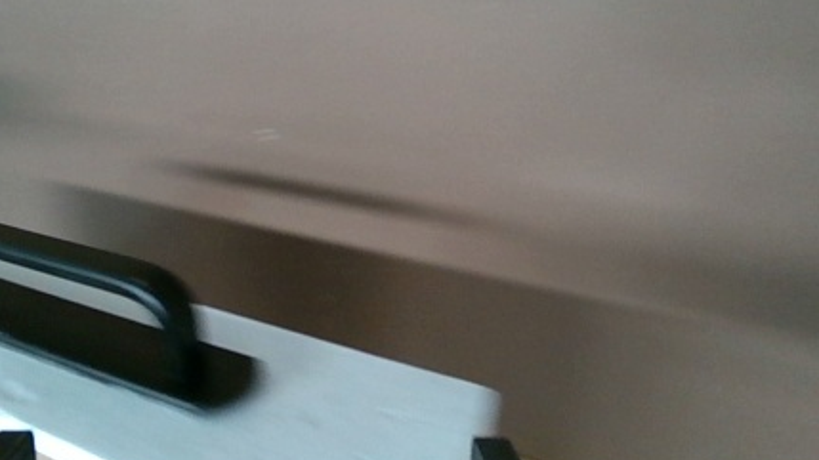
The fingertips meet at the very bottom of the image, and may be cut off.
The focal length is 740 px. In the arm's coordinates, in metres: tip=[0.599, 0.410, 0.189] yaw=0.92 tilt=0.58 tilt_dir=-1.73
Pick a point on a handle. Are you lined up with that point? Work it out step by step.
Handle: at (123, 275)
Going straight down, the gripper lands at: (495, 180)
Gap right in the picture ≈ -0.071 m
Gap up in the picture ≈ 0.009 m (measured in the arm's xy plane; from this camera angle, the point appears below the landing spot)
Picture right, in the arm's axes = (cos(yaw), sin(yaw)) = (cos(0.92), sin(0.92)) = (0.606, 0.796)
Picture up, in the arm's axes = (-sin(yaw), cos(yaw)) = (-0.796, 0.606)
Move = gap right · picture right + gap up · picture up = -0.071 · (0.606, 0.796) + 0.009 · (-0.796, 0.606) = (-0.050, -0.051) m
Target = tip + move = (0.599, 0.410) + (-0.050, -0.051) = (0.549, 0.359) m
Length of the move = √((-0.050)² + (-0.051)²) = 0.071 m
Lined up (within 0.02 m)? 0.071 ≥ 0.02, so no
